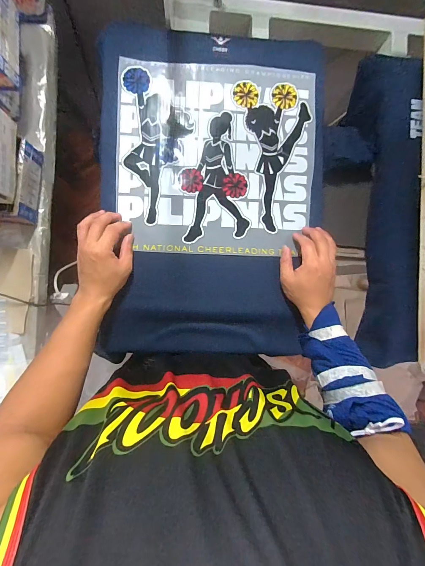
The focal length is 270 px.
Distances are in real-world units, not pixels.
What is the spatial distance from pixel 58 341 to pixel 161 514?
30.6 cm

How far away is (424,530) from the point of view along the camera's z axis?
0.19 m

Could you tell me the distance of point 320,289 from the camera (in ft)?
1.52

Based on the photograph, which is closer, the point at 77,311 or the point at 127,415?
the point at 127,415

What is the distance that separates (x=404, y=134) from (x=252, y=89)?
0.33 meters

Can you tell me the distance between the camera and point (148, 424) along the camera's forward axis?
0.24m

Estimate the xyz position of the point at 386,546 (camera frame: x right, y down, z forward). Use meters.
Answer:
(0.108, 0.164, 0.170)

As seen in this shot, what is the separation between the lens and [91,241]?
0.44 m

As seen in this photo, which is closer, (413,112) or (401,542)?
(401,542)

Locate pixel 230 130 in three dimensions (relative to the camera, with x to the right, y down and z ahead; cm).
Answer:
(3.5, -28.8, 51.6)

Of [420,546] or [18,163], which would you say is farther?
[18,163]

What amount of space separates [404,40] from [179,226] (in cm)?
75.9

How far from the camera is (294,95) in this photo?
1.730 feet

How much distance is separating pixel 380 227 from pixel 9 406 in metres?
0.72

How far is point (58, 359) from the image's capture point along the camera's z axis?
39.5 cm

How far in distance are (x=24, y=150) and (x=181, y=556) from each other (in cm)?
67.7

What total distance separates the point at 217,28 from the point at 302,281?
66.4 cm

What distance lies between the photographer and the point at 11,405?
35.2 cm

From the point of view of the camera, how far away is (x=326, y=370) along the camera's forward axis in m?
0.43

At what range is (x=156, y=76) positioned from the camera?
506mm

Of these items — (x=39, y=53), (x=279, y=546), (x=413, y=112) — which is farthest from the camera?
(x=39, y=53)

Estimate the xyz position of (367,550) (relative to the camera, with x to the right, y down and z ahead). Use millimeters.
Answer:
(94, 163, 166)

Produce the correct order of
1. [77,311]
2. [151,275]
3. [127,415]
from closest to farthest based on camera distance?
1. [127,415]
2. [77,311]
3. [151,275]
